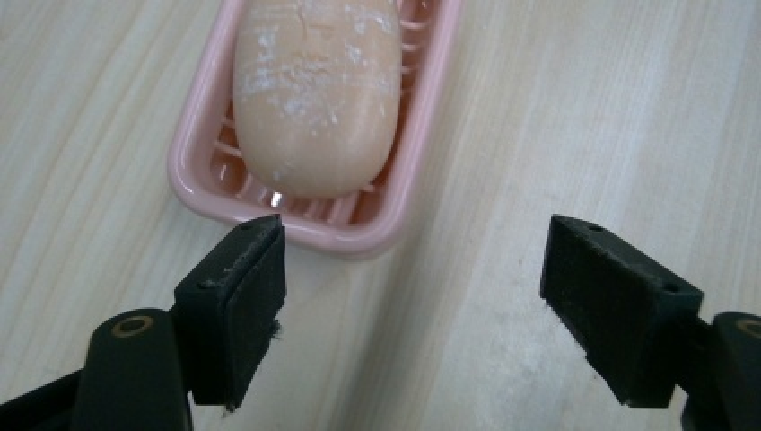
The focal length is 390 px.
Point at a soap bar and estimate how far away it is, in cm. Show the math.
Location: (318, 49)
Endpoints: (234, 98), (399, 98)
Size in the image = 399 − 234 = 165 px
True size ≈ 5.4 cm
Distance from the camera = focal length × true size ÷ size in the image = 390 × 5.4 ÷ 165 = 12.8 cm
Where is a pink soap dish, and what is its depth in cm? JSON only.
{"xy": [207, 175], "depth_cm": 14.4}
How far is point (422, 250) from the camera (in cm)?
16.0
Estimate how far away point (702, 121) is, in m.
0.165
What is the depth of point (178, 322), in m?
0.067
